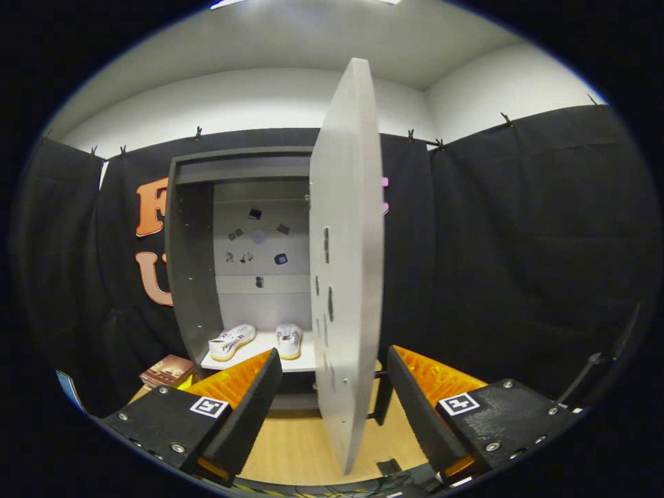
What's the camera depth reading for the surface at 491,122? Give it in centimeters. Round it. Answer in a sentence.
The surface at 491,122 appears at a camera distance of 83 cm.
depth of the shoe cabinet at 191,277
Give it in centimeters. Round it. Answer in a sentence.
The camera sees the shoe cabinet at 191,277 at a depth of 55 cm.
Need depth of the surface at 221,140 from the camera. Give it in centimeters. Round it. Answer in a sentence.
Looking through the camera, the surface at 221,140 is about 90 cm away.
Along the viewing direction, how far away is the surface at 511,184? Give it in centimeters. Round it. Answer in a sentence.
The surface at 511,184 lies at roughly 66 cm from the camera.
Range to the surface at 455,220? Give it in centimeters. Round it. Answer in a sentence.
The distance from the camera to the surface at 455,220 is 97 cm.
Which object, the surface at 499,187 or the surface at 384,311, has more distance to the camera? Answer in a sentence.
Between the surface at 499,187 and the surface at 384,311, the object deeper in the scene is the surface at 384,311.
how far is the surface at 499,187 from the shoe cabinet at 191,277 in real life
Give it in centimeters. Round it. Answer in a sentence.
The straight-line distance between the shoe cabinet at 191,277 and the surface at 499,187 is 116 cm.
